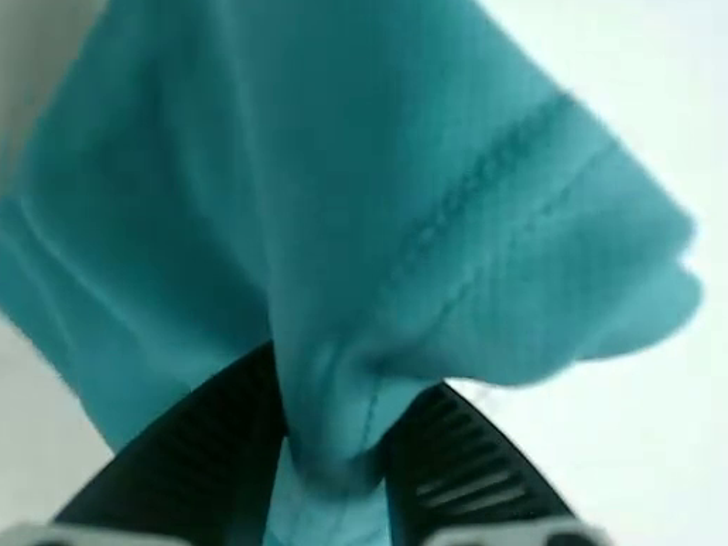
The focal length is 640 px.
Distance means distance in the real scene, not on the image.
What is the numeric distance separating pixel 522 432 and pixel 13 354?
0.195 meters

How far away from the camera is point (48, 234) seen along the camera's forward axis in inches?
7.21

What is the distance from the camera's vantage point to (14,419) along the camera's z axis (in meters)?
0.212

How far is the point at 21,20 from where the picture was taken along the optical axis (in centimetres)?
19.9

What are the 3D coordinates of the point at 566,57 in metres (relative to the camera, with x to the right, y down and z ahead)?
(0.081, -0.086, 0.254)

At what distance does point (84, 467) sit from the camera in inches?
8.67

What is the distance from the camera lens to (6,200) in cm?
18.9

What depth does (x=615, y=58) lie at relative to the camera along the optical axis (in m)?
0.261

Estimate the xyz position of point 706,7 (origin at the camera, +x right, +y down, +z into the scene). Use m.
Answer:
(0.145, -0.113, 0.270)

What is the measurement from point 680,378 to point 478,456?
229 mm

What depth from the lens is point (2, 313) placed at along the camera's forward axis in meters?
0.203

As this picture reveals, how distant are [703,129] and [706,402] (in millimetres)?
123

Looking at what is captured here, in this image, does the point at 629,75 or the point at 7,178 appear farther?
the point at 629,75

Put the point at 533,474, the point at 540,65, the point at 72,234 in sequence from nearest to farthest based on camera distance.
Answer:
1. the point at 533,474
2. the point at 72,234
3. the point at 540,65

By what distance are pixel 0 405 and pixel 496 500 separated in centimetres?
18.4

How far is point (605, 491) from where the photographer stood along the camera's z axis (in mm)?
285

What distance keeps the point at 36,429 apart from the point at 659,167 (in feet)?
0.859

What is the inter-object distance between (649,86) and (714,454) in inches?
6.76

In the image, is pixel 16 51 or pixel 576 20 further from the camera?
pixel 576 20

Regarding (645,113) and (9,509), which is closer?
(9,509)

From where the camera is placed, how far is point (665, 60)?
26.7 cm

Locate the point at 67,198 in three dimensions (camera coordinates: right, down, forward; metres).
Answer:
(-0.085, -0.021, 0.182)

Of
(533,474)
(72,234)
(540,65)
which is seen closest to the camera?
(533,474)
